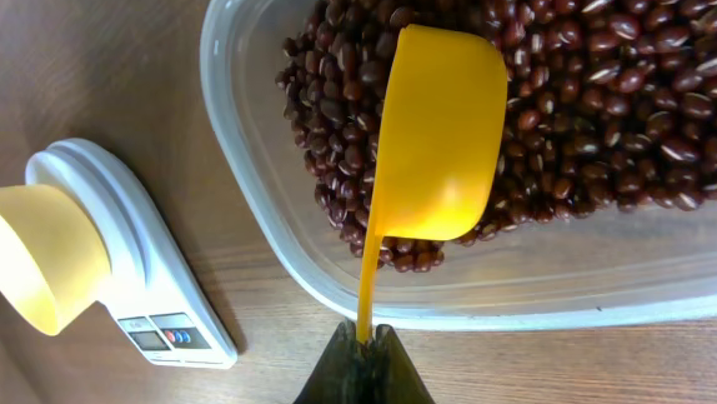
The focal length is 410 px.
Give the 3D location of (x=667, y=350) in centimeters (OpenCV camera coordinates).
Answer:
(12.5, 6.0, 15.9)

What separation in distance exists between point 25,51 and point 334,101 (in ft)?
1.17

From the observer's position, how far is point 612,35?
3.89 inches

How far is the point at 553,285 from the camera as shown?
0.569 ft

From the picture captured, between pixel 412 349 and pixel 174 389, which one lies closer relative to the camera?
pixel 412 349

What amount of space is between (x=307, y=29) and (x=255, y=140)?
4.1 centimetres

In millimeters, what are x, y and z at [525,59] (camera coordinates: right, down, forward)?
(46, -39, 109)

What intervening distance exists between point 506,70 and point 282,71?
0.07 metres

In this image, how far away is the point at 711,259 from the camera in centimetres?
13.8

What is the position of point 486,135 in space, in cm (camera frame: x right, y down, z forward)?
(3.2, -1.7, 10.1)

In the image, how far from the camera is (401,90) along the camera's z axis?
10.1 centimetres

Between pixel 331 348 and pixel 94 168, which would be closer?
pixel 331 348

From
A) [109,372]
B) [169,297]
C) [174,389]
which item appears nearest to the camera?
[169,297]

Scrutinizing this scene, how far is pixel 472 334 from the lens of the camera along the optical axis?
0.21 m

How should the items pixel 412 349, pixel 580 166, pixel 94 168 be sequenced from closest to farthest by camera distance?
pixel 580 166
pixel 412 349
pixel 94 168

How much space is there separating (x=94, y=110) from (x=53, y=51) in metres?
0.06

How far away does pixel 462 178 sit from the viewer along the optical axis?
0.10 metres

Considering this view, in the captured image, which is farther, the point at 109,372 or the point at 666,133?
the point at 109,372

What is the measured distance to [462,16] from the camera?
111mm

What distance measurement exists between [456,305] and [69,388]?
867 mm

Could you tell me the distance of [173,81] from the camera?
25.8cm

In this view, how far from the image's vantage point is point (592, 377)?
0.18 metres

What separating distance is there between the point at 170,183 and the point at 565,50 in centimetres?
27.8
